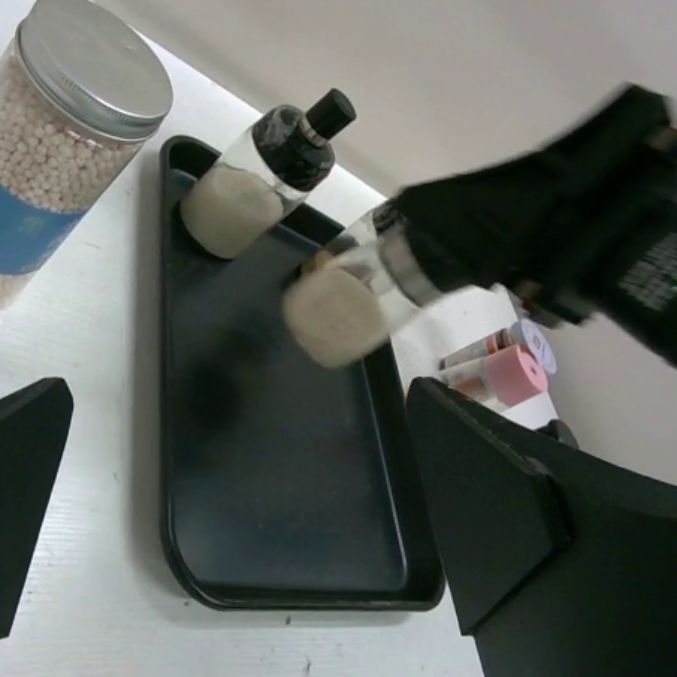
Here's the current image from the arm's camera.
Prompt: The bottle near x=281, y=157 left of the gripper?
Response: no

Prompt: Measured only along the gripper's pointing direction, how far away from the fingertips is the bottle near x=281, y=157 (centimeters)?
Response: approx. 24.4cm

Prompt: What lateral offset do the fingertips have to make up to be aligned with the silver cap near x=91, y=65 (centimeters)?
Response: left: 5.3cm

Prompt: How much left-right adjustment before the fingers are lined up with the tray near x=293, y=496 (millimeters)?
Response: right: 30mm

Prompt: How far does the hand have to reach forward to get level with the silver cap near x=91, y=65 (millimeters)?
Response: approx. 119mm

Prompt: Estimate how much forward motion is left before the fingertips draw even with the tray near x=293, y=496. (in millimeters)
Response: approx. 75mm

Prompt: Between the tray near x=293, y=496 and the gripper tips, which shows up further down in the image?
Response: the tray near x=293, y=496

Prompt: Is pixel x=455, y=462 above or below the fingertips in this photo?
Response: below

